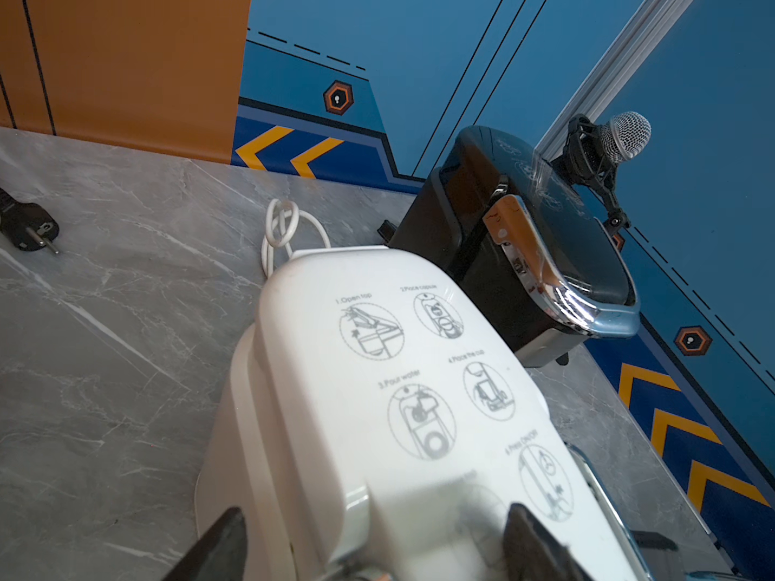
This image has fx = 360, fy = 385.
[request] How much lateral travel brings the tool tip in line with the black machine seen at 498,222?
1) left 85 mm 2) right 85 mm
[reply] 2
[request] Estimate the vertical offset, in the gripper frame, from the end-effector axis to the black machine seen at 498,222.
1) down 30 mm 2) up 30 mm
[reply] 2
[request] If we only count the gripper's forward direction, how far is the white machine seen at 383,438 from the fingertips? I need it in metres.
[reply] 0.016 m
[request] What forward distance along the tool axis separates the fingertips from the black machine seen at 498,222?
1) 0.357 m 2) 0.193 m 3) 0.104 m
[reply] 2
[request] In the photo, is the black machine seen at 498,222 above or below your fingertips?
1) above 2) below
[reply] 1
